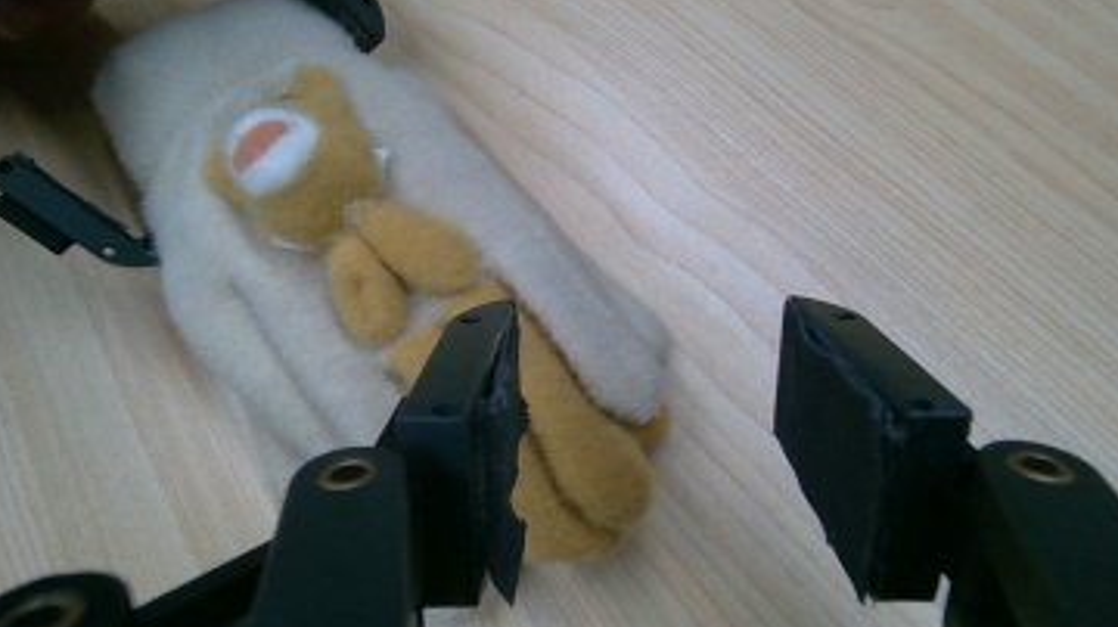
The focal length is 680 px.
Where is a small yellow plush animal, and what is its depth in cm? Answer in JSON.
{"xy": [293, 172], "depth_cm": 15.6}
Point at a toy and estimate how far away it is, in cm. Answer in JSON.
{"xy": [246, 110], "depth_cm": 17.5}
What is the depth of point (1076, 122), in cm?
20.9
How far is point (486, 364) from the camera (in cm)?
8.4
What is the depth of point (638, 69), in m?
0.231
